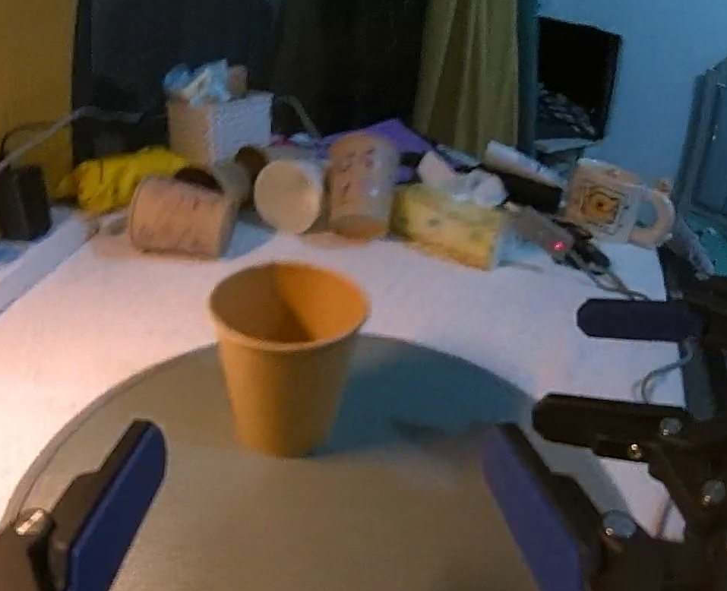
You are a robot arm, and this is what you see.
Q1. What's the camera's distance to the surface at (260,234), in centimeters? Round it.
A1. 45 centimeters from the camera.

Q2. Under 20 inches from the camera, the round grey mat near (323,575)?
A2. yes

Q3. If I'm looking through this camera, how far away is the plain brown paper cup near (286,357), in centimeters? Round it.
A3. It's 18 centimeters away.

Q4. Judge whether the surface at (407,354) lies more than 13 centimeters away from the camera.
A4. yes

